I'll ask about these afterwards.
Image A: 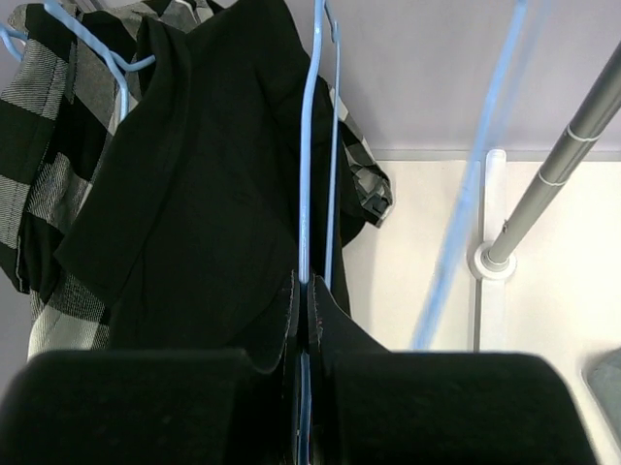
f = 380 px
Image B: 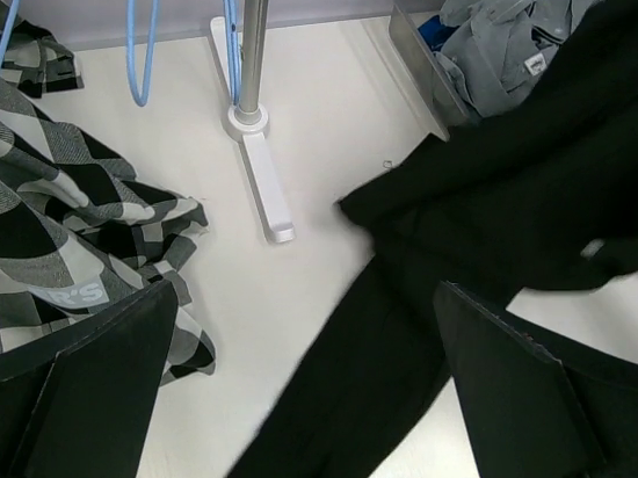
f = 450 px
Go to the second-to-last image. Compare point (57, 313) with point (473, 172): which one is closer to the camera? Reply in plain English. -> Of point (57, 313) and point (473, 172), the lower depth value goes to point (57, 313).
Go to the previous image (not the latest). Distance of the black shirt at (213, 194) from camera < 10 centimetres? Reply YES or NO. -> NO
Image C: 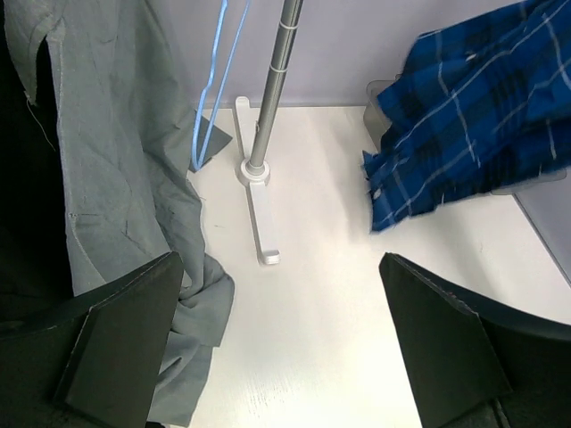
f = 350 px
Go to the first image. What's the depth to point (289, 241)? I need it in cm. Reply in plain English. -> The camera is separated from point (289, 241) by 35.6 centimetres.
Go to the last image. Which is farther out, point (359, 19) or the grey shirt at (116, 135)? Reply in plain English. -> Of point (359, 19) and the grey shirt at (116, 135), the camera is farther from point (359, 19).
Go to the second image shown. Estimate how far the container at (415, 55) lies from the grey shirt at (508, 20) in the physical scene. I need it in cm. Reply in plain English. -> In the real scene, the grey shirt at (508, 20) and the container at (415, 55) are separated by 13.6 centimetres, point to point.
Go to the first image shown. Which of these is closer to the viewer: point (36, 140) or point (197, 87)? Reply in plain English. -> Looking at point (36, 140) and point (197, 87), what sits nearer the lens is point (36, 140).
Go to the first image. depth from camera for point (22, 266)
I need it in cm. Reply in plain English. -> The distance between the lens and point (22, 266) is 21.5 centimetres.
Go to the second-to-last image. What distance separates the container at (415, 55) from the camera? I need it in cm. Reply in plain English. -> The container at (415, 55) has a depth from the camera of 69.7 centimetres.
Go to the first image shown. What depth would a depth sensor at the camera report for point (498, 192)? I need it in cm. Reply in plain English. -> Looking through the camera, point (498, 192) is about 56.5 centimetres away.
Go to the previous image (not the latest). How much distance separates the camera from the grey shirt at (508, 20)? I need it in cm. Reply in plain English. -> The grey shirt at (508, 20) sits 63.3 centimetres from the camera.
